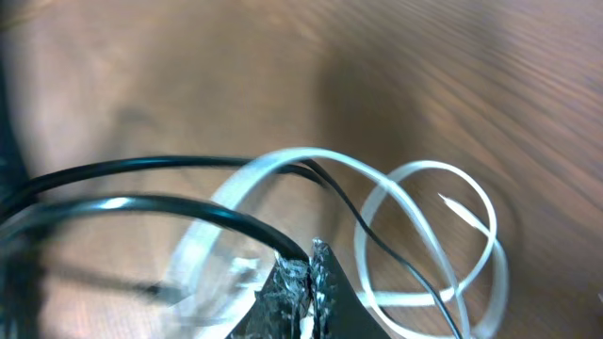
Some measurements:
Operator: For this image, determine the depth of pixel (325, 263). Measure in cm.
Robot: The depth is 8.4 centimeters.
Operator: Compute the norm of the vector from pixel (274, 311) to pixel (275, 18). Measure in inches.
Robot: Looks like 14.6 inches.
